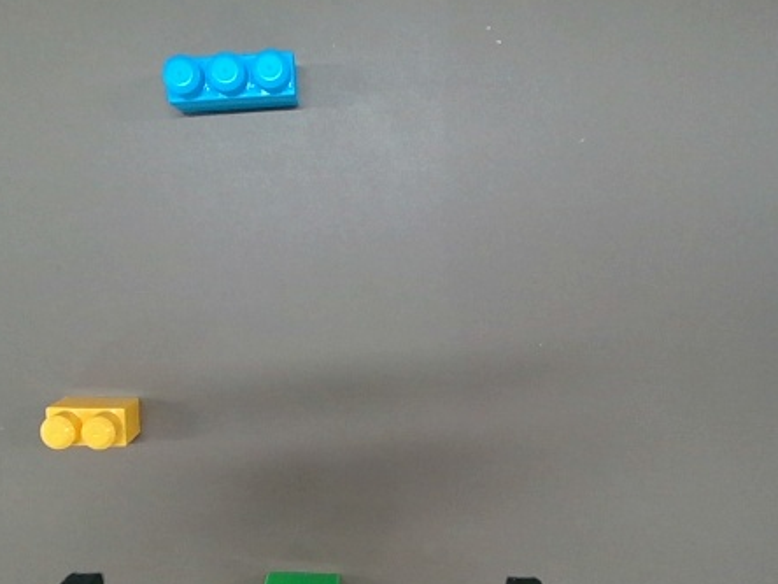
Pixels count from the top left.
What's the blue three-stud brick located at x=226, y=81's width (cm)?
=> Best guess: 4.1cm.
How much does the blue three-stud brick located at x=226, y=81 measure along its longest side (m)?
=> 0.095m end to end.
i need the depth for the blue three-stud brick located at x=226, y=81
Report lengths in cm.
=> It's 48.7cm away.
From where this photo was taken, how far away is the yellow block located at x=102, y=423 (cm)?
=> It's roughly 52.1cm from the lens.
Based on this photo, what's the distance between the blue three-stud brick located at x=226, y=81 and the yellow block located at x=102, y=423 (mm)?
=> Best guess: 272mm.
